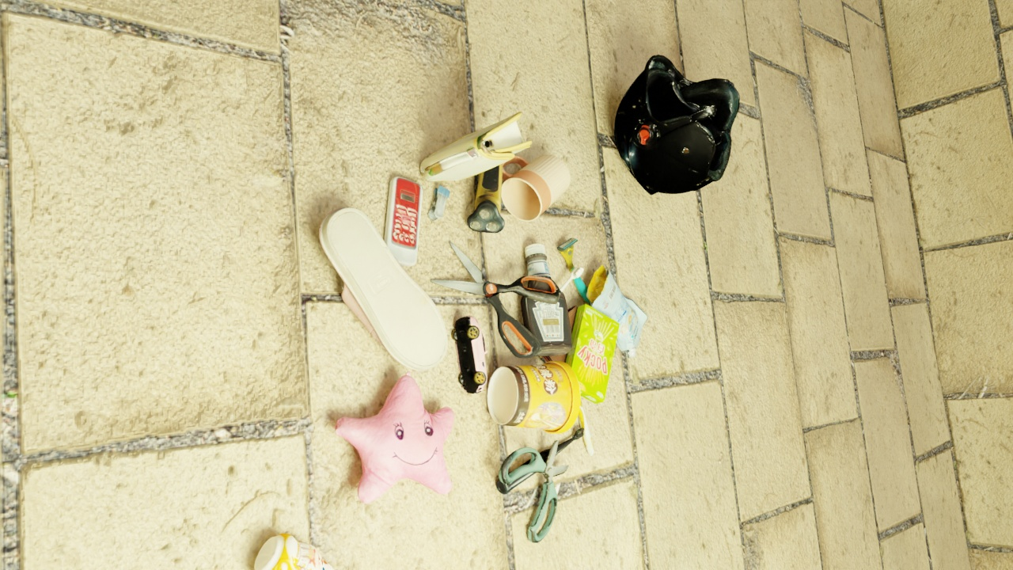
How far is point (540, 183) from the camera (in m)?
1.232
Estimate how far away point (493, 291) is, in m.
1.164
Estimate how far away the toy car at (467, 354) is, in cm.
113.7
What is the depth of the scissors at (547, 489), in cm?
117.1
